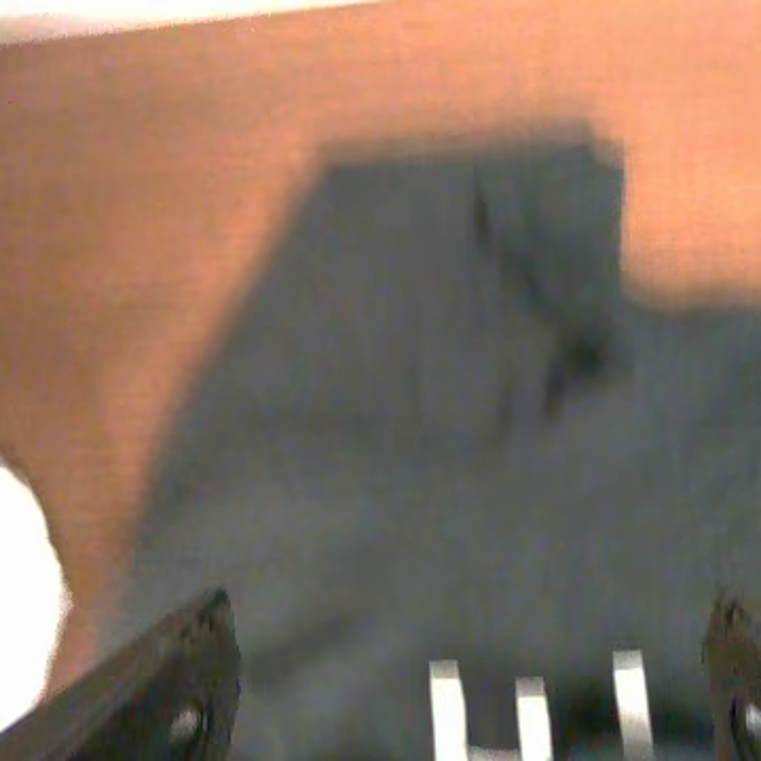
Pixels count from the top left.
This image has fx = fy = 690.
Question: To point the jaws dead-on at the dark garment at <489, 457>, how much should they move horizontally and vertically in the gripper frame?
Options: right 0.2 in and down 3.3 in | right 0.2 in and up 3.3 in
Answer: right 0.2 in and down 3.3 in

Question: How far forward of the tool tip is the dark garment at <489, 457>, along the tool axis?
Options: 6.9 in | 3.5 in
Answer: 6.9 in

